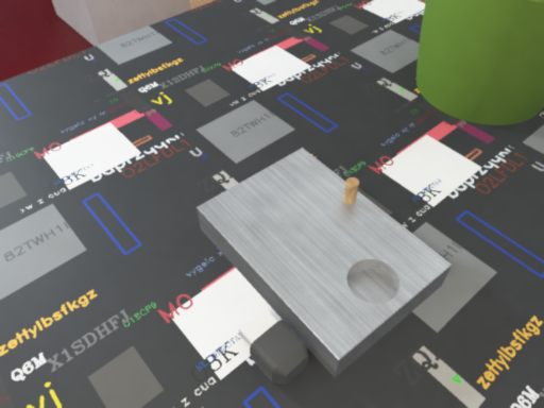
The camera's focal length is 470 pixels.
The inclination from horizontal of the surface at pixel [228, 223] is 0°.
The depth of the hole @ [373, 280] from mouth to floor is 0.5 inches.
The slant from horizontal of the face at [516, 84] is 84°.
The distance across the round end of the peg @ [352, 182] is 0.3 inches.
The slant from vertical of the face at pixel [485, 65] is 4°.
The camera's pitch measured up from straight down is 42°.
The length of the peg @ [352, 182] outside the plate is 0.7 inches.
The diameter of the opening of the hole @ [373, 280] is 1.2 inches.
